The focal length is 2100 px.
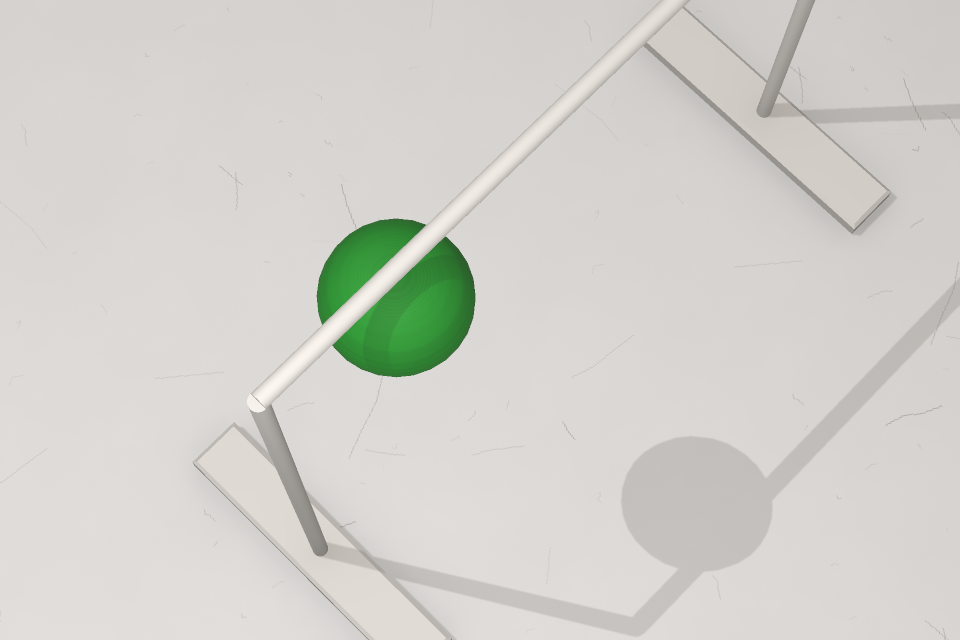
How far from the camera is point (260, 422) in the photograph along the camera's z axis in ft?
2.525

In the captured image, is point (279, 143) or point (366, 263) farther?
point (279, 143)

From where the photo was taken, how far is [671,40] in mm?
1153

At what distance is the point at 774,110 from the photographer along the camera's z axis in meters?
1.143

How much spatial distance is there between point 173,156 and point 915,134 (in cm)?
40.6

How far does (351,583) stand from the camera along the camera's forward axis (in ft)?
3.522

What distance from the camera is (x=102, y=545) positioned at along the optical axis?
109.0 cm

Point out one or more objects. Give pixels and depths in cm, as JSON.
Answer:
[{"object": "ball", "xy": [408, 309], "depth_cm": 77.9}]

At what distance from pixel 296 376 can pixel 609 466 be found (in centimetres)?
37.7

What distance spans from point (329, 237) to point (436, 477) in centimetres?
14.4

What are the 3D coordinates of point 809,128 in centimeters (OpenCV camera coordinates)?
(17.9, -10.4, 114.0)

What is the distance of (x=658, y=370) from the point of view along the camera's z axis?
1.116m

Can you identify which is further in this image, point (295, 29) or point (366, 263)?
point (295, 29)

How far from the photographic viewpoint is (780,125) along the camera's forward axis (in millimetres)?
1140

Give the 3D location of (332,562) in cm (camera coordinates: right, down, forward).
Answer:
(-7.5, 12.4, 107.6)

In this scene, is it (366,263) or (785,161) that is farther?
(785,161)

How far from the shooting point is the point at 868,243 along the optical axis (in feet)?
3.726

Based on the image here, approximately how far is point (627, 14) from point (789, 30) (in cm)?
15.8
